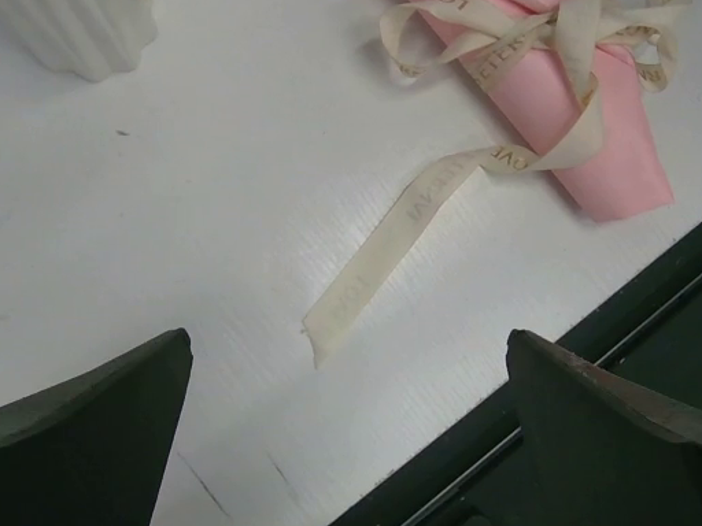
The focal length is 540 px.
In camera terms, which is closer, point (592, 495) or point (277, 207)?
point (592, 495)

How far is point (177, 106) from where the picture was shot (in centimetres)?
33.4

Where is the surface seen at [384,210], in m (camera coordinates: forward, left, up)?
(0.347, -0.022, 0.034)

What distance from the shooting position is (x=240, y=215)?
33.4cm

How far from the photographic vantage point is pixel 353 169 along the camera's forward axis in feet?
1.137

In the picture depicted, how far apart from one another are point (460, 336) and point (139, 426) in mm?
261

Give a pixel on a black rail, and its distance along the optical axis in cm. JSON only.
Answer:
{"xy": [462, 443], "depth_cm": 34.0}

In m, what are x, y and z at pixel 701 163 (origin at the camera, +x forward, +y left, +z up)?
(0.384, -0.252, 0.071)

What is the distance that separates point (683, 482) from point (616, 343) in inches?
12.77

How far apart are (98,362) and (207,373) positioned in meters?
0.064

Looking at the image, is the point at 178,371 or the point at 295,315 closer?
the point at 178,371

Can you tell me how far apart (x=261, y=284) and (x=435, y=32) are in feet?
0.666

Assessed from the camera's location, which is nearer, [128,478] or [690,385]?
[128,478]

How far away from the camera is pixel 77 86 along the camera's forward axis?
1.072 ft

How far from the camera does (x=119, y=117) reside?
1.079 feet

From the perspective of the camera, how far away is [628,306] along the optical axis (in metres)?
0.366

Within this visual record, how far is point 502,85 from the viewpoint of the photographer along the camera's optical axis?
13.33 inches

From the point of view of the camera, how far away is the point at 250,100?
1.119 feet
